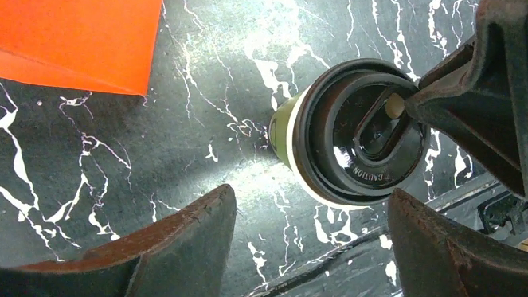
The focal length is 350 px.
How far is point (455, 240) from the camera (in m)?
0.09
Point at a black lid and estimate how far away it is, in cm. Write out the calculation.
Pixel: (367, 142)
Opposite edges: (342, 64), (379, 201)
Size in pixels = √((379 − 342)² + (201 − 64)²) = 142 px
Actual size ≈ 8.4 cm
Distance = focal length × actual size / size in pixels = 350 × 8.4 / 142 = 20.7 cm
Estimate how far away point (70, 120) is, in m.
0.25
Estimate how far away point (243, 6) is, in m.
0.29
